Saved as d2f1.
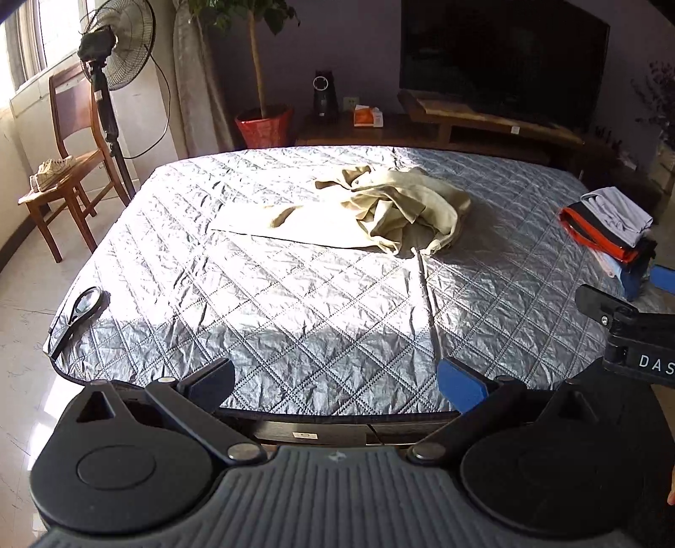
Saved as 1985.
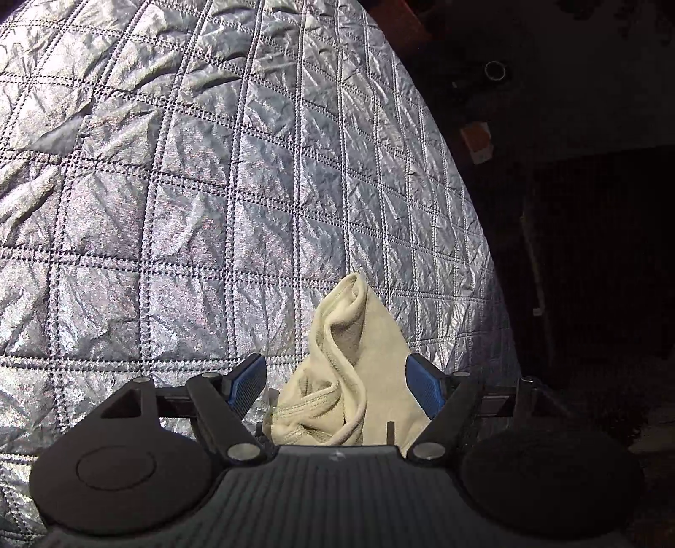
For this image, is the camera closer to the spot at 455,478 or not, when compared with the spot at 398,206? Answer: yes
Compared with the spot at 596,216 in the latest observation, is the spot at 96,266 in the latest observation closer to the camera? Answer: yes
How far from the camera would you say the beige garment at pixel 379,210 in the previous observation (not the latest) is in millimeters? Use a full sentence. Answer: The depth of the beige garment at pixel 379,210 in the previous observation (not the latest) is 467 mm.
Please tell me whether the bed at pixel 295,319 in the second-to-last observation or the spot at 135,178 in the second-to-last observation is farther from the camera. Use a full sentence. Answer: As for the bed at pixel 295,319 in the second-to-last observation and the spot at 135,178 in the second-to-last observation, the farther away is the spot at 135,178 in the second-to-last observation.
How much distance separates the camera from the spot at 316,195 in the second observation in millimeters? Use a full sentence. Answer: The distance from the camera to the spot at 316,195 in the second observation is 219 mm.
